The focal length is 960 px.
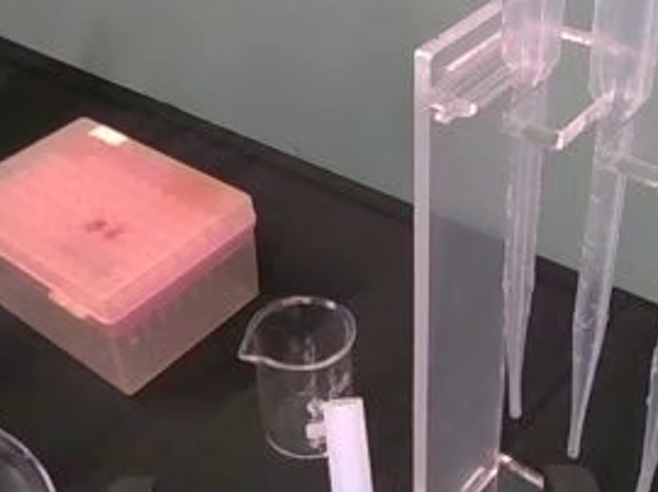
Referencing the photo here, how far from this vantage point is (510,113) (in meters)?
0.225

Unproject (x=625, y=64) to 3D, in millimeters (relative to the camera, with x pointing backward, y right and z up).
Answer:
(-200, 62, 38)

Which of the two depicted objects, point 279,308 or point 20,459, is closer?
point 20,459

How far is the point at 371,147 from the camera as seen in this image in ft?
2.943

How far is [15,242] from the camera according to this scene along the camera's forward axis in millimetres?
393

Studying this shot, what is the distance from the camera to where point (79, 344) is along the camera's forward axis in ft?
1.304

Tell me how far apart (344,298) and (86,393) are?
12.0 cm

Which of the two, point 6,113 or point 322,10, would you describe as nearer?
point 6,113

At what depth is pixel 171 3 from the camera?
97.0 cm

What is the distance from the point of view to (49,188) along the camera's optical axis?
419mm

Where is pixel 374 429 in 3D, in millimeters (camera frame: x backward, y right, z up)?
(-378, 17, -70)

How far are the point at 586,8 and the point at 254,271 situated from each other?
1.197 feet

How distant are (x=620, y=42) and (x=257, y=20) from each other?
0.734m

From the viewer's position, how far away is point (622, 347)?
402 millimetres

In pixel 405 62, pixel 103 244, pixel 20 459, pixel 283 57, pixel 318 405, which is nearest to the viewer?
pixel 20 459

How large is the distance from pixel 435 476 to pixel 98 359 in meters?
0.154

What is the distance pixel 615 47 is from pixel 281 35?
0.715 metres

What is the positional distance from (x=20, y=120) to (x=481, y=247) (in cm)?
38.6

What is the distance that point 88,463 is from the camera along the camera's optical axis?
14.60 inches

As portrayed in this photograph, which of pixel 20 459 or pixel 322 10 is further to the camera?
pixel 322 10

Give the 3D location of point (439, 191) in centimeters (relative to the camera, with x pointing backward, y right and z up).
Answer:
(-24.1, 2.7, 1.4)

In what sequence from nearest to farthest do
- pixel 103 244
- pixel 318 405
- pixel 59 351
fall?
pixel 318 405, pixel 103 244, pixel 59 351

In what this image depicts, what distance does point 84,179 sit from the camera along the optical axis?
16.67 inches
